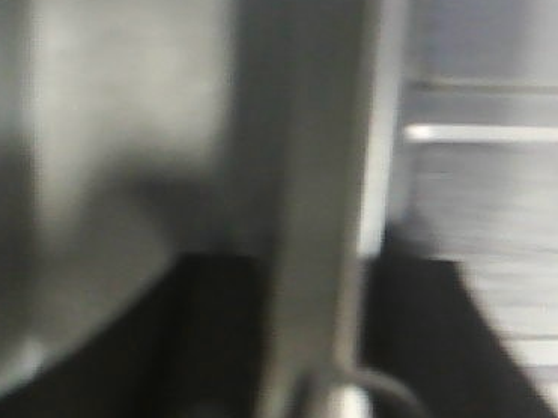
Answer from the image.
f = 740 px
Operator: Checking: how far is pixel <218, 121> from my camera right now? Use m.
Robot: 0.118
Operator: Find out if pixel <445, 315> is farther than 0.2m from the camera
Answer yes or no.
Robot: no
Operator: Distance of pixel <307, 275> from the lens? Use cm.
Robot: 12.3
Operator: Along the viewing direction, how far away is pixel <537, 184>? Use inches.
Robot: 5.0
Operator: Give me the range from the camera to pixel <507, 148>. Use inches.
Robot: 4.8
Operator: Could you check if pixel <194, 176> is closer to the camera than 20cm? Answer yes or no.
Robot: yes
